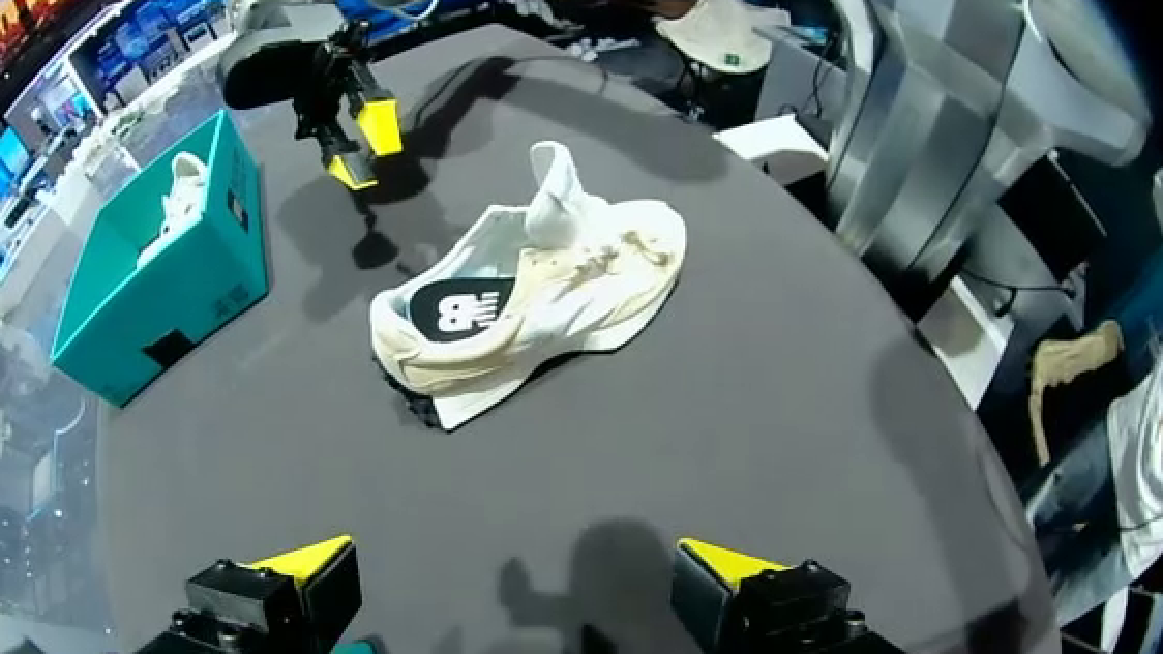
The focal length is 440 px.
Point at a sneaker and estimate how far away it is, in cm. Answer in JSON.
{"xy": [532, 290], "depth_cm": 28.5}
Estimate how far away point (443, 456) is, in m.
0.342
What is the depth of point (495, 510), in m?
0.320
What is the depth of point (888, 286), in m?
0.644
